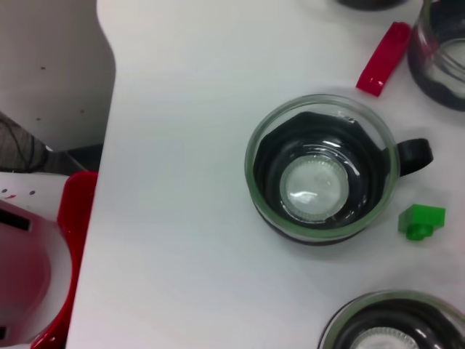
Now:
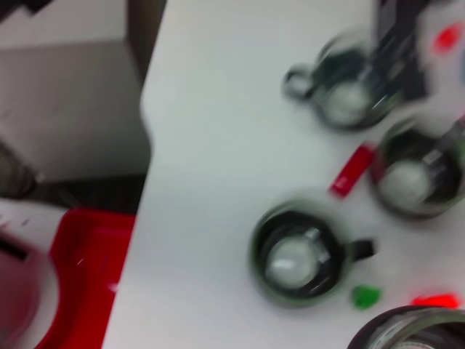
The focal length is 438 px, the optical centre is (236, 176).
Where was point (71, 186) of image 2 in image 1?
[82, 155]
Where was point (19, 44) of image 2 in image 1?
out of view
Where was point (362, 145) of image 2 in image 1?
[396, 23]
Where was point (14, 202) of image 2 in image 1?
[16, 174]
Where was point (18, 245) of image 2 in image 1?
[12, 216]
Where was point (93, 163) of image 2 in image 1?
[98, 126]
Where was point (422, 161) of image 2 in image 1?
out of view
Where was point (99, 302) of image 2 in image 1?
hidden
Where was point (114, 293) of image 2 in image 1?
hidden
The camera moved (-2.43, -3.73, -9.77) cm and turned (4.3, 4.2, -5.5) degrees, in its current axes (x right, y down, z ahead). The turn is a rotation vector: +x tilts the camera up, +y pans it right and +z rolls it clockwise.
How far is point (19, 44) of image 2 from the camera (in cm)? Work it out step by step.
In image 1: out of view, so can't triangulate
Depth ≈ 69.2 cm
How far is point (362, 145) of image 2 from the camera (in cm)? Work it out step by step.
In image 1: (396, 23)
Lens distortion: small
Corrected for the turn = (396, 23) rotated by (-4.3, -4.2, 5.5) degrees = (369, 76)
Parallax in y = 76 - 145 = -69 px
Pixels from centre = 76 - 176 = -100 px
Depth = (focal length × move down - pixels from centre × move ahead) / parallax = (438 × (-3.73) - (-100) × (-9.77)) / (-69) = (-1633.74 - 977) / (-69) = -2610.74 / (-69) = 37.8 cm
